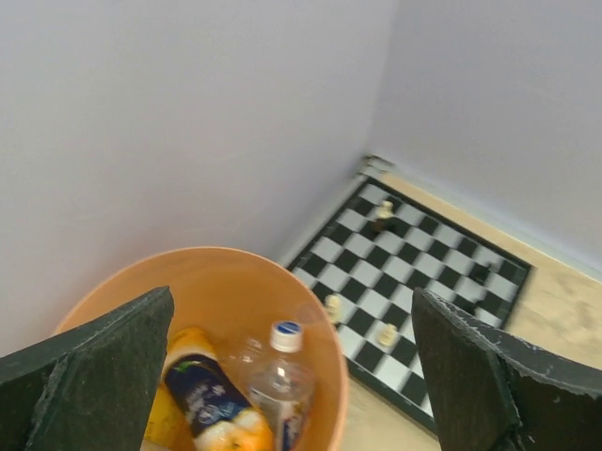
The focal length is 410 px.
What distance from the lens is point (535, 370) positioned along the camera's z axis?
2.89 inches

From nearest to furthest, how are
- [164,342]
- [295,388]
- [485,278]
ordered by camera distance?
[164,342] → [295,388] → [485,278]

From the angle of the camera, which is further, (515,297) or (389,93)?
(389,93)

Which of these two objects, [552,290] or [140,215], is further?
[552,290]

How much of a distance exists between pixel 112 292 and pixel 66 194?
101 mm

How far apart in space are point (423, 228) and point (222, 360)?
38.6 cm

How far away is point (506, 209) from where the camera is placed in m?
0.697

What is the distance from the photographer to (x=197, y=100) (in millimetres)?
348

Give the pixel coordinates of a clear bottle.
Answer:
(282,380)

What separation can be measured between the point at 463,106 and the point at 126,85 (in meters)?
0.514

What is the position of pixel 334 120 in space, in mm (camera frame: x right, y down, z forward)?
(50, -156, 602)

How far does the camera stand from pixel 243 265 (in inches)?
15.00

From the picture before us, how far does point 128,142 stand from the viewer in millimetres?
311

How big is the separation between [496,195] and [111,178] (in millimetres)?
619

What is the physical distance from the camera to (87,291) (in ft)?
1.161

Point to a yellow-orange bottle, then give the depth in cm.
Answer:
(200, 390), 38.0 cm

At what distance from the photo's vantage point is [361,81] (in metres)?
0.615

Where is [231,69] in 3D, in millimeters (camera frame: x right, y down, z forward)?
(-62, -139, 365)

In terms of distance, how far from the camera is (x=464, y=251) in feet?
2.101
